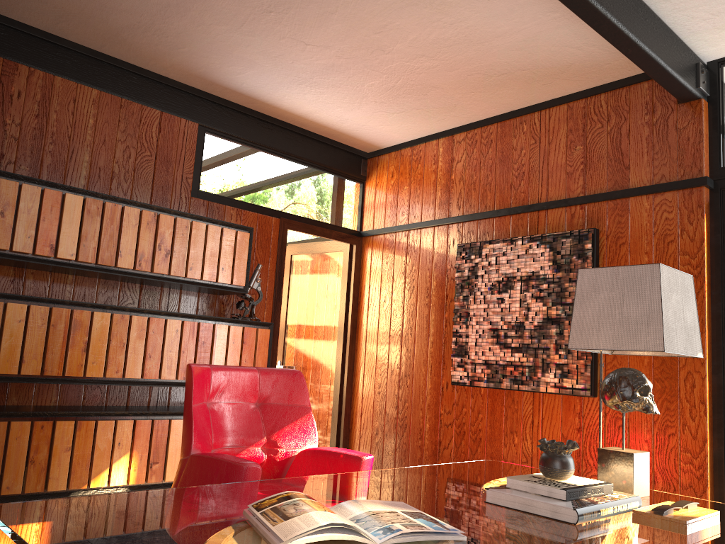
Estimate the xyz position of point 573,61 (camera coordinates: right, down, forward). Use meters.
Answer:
(1.06, -1.06, 3.17)

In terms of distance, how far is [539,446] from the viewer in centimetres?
184

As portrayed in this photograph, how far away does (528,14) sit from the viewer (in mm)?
2788

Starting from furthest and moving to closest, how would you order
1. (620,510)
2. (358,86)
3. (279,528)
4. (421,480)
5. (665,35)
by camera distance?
(358,86) → (665,35) → (421,480) → (620,510) → (279,528)

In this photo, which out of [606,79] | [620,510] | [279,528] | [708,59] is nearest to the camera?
[279,528]

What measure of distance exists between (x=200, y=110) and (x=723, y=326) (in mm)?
3065

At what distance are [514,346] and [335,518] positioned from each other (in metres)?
2.40

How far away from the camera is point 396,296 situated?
4330 millimetres

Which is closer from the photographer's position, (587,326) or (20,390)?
(587,326)

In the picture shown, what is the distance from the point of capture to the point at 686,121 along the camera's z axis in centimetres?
306

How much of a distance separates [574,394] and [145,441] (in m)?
2.19

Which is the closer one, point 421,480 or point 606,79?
point 421,480

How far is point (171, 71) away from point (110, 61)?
327 mm

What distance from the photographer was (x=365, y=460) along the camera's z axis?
237 centimetres

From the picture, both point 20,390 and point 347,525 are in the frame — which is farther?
point 20,390

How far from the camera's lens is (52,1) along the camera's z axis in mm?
2941

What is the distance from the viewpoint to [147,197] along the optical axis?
357 cm

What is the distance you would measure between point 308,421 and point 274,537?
1440mm

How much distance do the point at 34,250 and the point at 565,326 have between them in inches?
104

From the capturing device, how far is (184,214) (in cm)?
340

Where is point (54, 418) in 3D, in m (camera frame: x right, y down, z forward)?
(-1.42, 0.68, 2.89)

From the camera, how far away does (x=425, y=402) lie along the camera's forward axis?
4.01 m

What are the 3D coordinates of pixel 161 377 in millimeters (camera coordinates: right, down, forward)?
(-1031, 540, 3226)
